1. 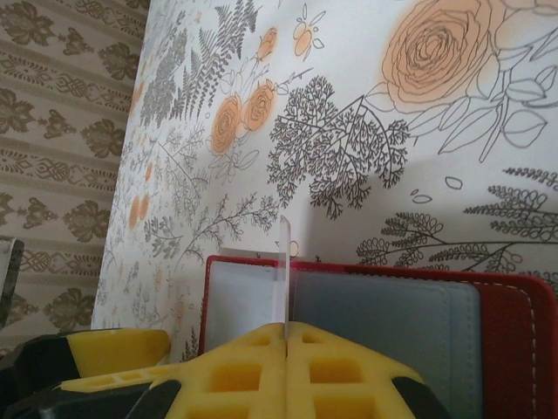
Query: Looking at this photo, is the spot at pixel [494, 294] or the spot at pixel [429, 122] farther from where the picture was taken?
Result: the spot at pixel [429, 122]
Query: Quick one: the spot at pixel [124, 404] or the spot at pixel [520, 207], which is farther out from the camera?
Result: the spot at pixel [124, 404]
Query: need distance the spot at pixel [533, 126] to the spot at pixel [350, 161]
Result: about 58 millimeters
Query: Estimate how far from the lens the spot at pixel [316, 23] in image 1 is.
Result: about 162 millimeters
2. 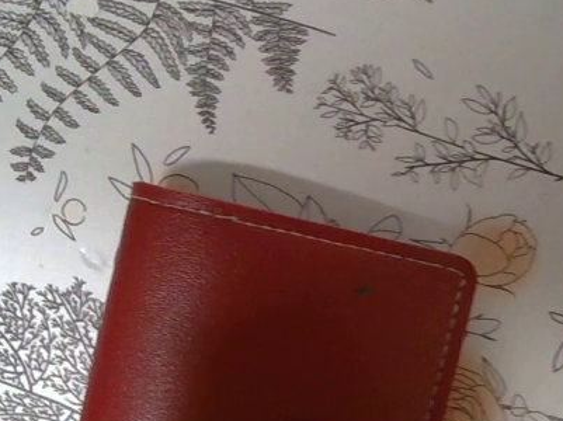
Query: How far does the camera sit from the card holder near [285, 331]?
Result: about 107 millimeters
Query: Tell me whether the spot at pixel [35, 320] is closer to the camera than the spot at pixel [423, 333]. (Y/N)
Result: N
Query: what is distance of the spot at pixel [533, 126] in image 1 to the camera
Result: about 82 millimeters
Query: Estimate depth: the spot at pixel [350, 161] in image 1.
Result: about 128 millimeters
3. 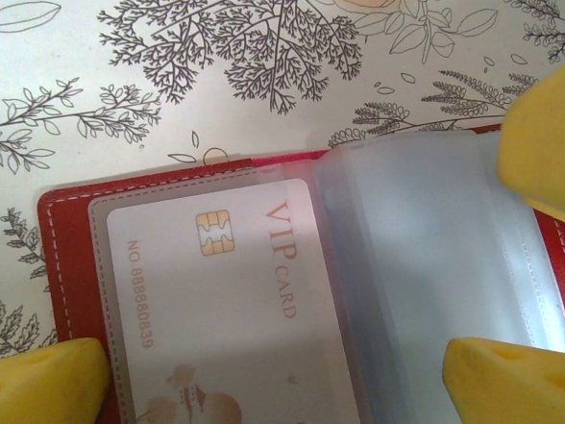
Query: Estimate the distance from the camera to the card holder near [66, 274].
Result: about 96 millimeters
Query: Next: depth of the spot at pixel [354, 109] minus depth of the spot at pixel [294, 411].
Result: about 26 millimeters
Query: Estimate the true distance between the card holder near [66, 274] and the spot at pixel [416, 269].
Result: about 91 millimeters
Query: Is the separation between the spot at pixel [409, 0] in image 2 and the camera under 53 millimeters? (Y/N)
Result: N
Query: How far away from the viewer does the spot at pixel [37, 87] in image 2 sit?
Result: about 132 millimeters
